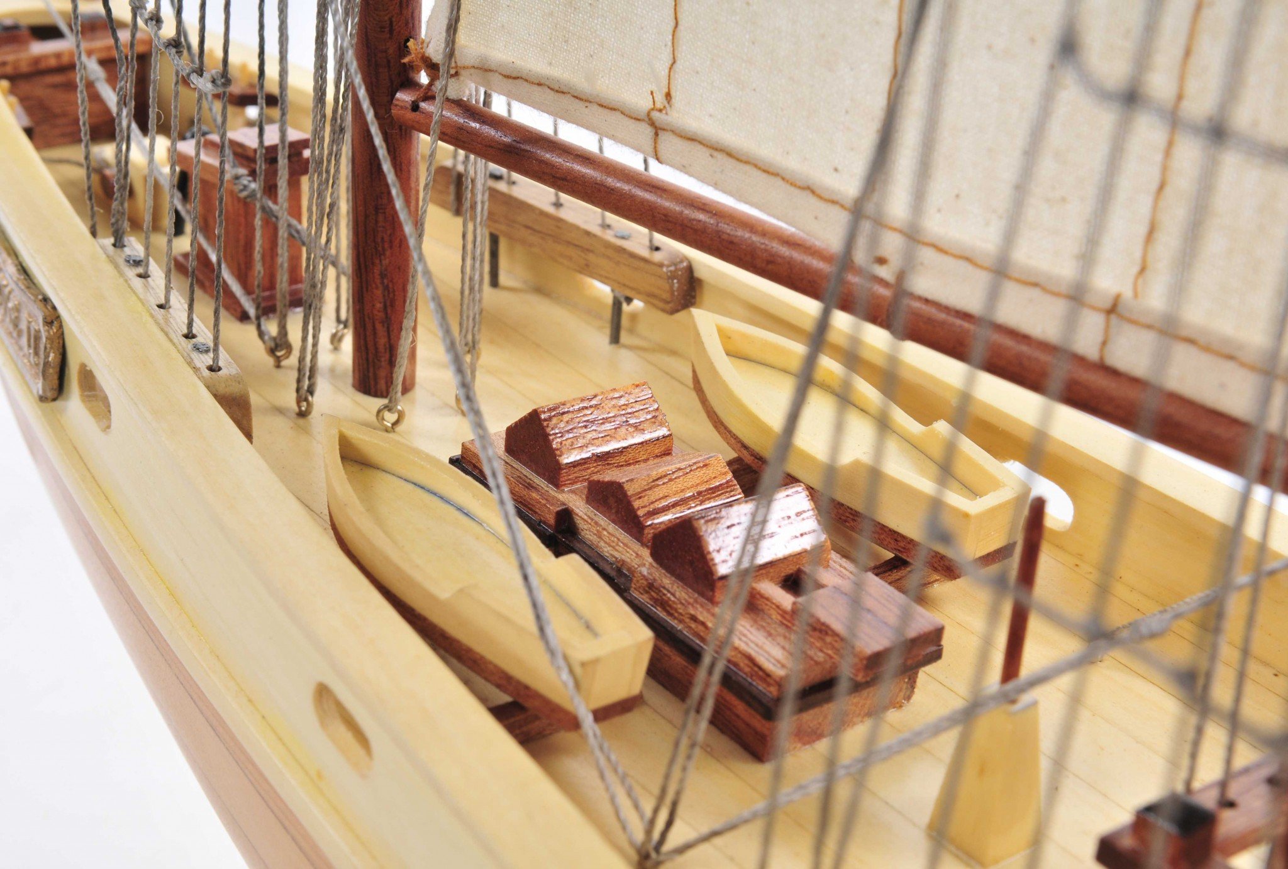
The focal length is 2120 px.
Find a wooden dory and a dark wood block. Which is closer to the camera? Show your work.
Wooden dory: at (907, 456), depth: about 38.2 cm
Dark wood block: at (754, 626), depth: about 32.2 cm
Depths: 32.2 < 38.2
Closer to the camera: dark wood block
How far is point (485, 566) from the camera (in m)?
0.339
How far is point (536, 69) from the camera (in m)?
0.354
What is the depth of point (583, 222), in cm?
45.2
